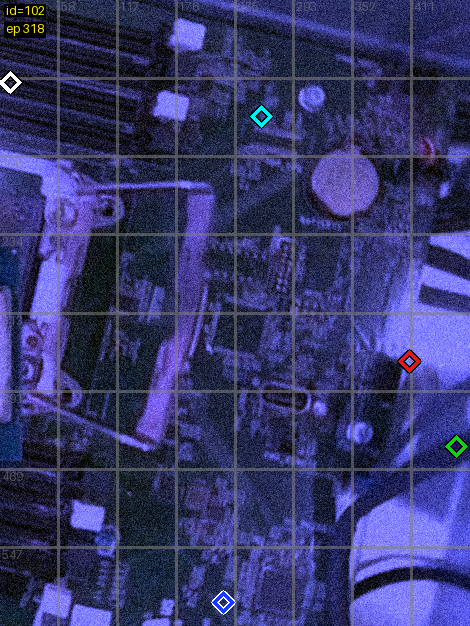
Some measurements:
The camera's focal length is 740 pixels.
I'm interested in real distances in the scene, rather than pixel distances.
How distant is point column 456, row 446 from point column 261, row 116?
11.1 centimetres

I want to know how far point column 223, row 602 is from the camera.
21.8 centimetres

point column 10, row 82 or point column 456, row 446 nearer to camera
point column 456, row 446

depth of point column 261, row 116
22.2 centimetres

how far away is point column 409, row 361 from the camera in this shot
23.9 centimetres

